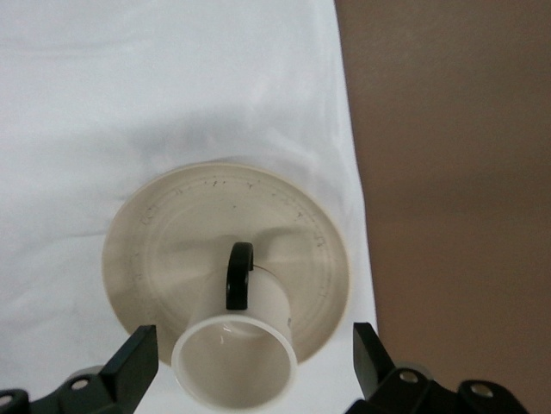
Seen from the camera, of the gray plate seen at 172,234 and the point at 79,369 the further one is the point at 79,369.
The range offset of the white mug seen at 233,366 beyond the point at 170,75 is 4.9 cm.
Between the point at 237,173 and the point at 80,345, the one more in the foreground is the point at 237,173.
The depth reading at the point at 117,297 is 31.4 cm.
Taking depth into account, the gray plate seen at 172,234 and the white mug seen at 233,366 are 13.8 cm apart.
